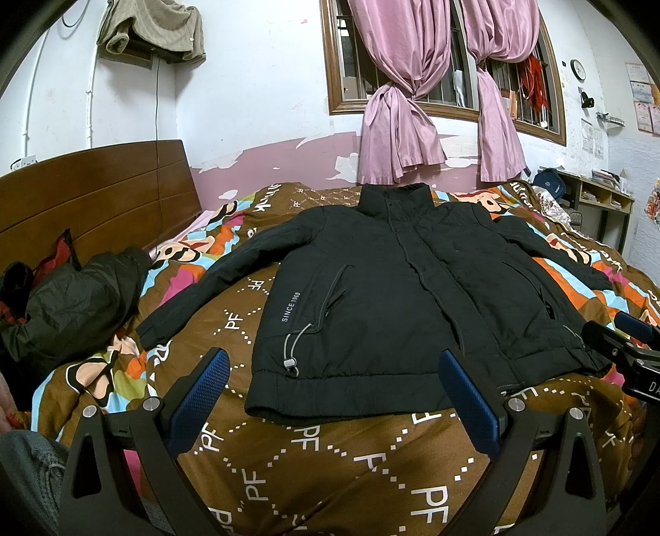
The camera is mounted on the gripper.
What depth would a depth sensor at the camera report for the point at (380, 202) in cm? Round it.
67
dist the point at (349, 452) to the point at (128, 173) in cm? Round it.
115
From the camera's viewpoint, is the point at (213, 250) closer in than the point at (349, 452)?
No
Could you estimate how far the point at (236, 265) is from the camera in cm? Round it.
47
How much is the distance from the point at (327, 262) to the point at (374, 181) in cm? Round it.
98
